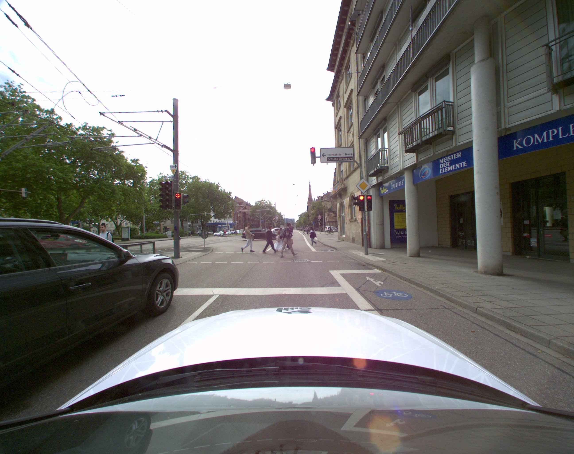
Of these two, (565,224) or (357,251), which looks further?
(357,251)

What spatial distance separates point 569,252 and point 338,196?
15.2 metres

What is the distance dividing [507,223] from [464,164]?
4.36m

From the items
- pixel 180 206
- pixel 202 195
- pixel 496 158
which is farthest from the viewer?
pixel 202 195

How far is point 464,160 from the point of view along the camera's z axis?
697 centimetres

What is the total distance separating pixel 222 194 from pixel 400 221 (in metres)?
68.3

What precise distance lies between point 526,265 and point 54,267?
35.7 ft

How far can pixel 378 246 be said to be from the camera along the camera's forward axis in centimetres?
1321

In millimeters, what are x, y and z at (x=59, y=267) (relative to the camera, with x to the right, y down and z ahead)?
(-2411, 425, 2233)

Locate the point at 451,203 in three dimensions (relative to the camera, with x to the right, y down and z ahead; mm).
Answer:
(9184, -1235, 12273)

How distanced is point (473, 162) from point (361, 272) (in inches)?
174

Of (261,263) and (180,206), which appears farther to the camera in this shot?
(180,206)

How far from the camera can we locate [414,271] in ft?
21.2

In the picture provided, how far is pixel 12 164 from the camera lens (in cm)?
2525

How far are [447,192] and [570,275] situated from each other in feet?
25.9

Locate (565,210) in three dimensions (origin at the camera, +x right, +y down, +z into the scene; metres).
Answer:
(8.93, -0.48, 6.99)

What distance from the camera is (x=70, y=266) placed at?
232 cm

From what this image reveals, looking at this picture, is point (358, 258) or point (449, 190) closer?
point (358, 258)

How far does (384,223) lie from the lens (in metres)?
13.3

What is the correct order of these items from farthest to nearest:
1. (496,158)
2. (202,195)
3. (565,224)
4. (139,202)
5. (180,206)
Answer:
1. (202,195)
2. (139,202)
3. (180,206)
4. (565,224)
5. (496,158)

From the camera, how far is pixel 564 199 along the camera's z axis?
23.1 ft

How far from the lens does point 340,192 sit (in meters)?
20.1

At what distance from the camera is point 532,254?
27.6ft
